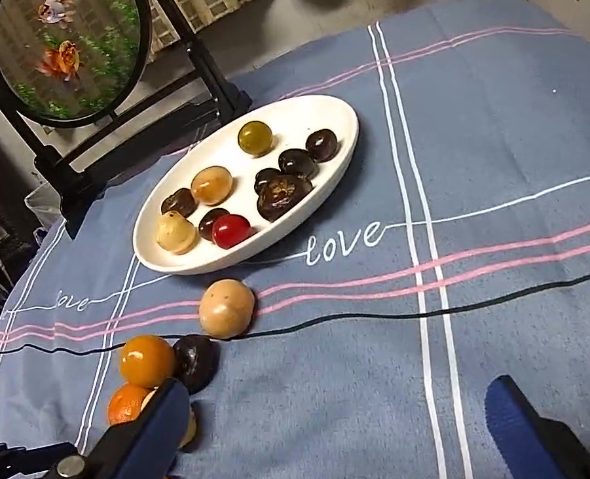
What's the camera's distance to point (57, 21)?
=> About 44.8 centimeters from the camera.
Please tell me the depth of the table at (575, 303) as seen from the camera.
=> Somewhere near 16.8 centimeters.
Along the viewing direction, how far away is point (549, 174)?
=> Looks like 22.9 centimeters.
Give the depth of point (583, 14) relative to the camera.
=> Close to 82.6 centimeters.
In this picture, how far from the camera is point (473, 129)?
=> Roughly 29.8 centimeters from the viewpoint.
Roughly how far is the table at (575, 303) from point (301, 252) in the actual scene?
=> Around 19.9 centimeters.
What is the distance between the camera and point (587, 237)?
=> 18.6 centimeters from the camera.
